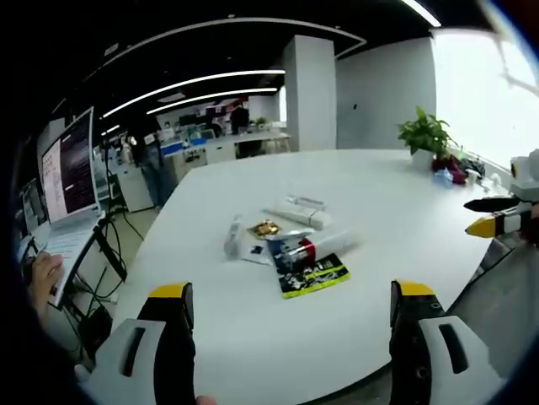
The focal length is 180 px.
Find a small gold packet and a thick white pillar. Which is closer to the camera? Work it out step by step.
Small gold packet: pixel (266, 227), depth ≈ 41.7 cm
Thick white pillar: pixel (307, 56), depth ≈ 203.4 cm
Depths: 41.7 < 203.4
Answer: small gold packet
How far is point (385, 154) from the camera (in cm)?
117.3
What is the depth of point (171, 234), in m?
0.394
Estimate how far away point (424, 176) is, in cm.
73.0
